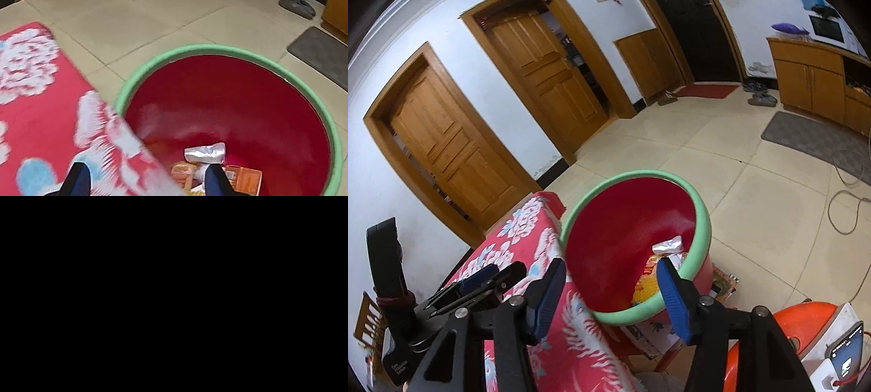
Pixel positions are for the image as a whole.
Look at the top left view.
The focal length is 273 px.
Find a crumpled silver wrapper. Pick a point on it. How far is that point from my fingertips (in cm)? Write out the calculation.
Where the fingertips would meet: at (150, 170), depth ≈ 13.1 cm
Crumpled silver wrapper: at (205, 153), depth ≈ 46.0 cm
Forward = object depth - fingertip depth = 46.0 - 13.1 = 32.9 cm
Right of the fingertips ≈ 9.4 cm
Down from the fingertips ≈ 5.8 cm
Distance = sqrt(forward^2 + right^2 + down^2) = sqrt(32.9^2 + 9.4^2 + 5.8^2) = 34.7 cm
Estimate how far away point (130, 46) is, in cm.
126.3
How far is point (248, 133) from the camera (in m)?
0.411
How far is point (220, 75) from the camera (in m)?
0.352
